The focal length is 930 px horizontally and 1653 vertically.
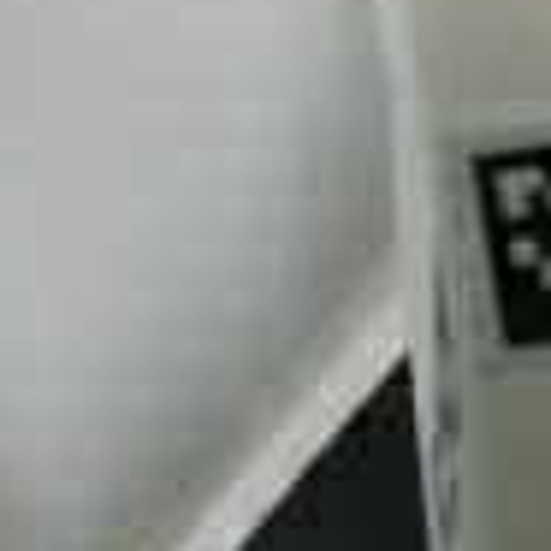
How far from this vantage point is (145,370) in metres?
0.214

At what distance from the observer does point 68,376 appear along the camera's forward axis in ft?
0.715

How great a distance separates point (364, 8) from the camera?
0.624ft

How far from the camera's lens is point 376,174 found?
195 mm

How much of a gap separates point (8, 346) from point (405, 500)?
0.295ft

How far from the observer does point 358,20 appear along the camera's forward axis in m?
0.191

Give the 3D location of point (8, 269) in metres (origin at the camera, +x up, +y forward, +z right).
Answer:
(0.001, 0.216, -0.057)

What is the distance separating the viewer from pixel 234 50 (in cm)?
19.7

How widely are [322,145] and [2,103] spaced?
0.222 feet

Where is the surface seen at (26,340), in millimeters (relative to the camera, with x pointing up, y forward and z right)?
(-8, 218, -54)

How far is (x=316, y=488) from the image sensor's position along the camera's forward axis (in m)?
0.212

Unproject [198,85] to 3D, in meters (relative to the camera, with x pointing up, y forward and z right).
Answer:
(0.022, 0.200, -0.016)

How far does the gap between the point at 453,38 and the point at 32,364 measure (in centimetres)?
13.2

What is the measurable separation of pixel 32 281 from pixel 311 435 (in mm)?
71

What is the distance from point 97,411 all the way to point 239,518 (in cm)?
4.7

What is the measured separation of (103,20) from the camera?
202 millimetres

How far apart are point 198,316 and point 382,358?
5.0 centimetres

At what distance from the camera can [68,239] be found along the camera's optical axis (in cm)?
21.2
